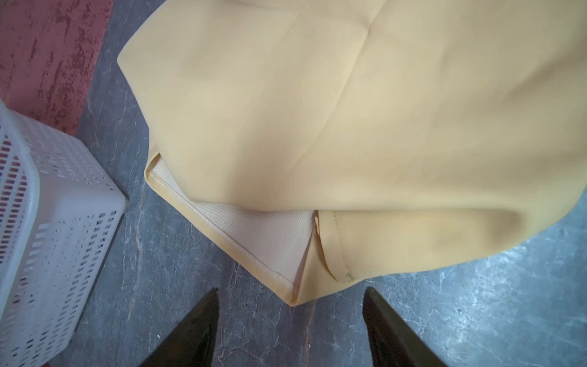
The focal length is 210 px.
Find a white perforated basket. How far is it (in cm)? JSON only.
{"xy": [62, 200], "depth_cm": 22.4}
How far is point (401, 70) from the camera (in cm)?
16.0
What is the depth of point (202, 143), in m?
0.20
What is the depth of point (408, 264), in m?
0.14
